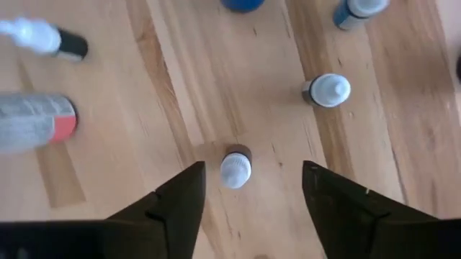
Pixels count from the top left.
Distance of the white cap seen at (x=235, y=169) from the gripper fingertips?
It's 24 mm.

